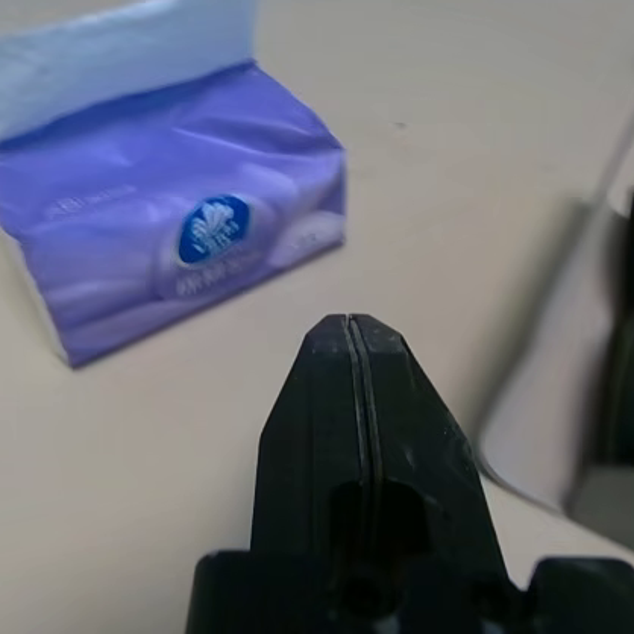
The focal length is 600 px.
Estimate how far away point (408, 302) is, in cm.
22.1
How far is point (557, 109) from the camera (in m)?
0.33
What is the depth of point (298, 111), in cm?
21.8
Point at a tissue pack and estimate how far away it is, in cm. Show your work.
Pixel: (163, 231)
Opposite edges: (88, 16), (220, 301)
Size in the image = √((220 − 88)² + (301 − 16)²) = 314 px
True size ≈ 10.2 cm
Distance from the camera = focal length × true size / size in the image = 600 × 10.2 / 314 = 19.5 cm
